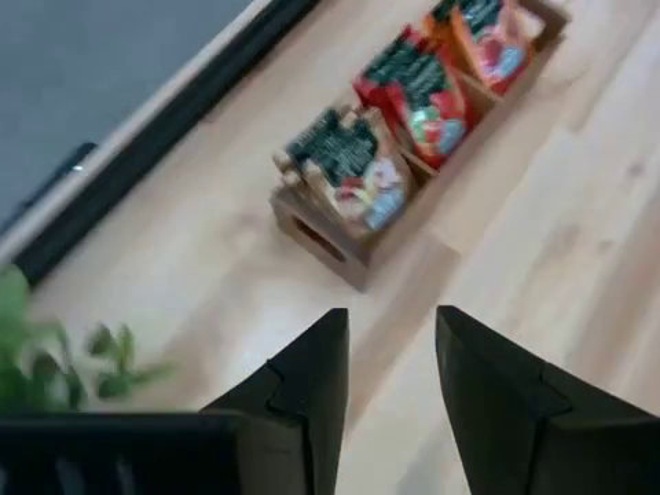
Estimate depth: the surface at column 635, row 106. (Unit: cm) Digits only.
36.4
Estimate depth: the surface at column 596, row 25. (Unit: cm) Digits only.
39.1
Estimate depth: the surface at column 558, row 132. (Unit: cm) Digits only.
35.5
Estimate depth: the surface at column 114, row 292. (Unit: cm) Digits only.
31.2
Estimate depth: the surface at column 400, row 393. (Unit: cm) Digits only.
29.1
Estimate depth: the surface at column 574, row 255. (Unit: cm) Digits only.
32.1
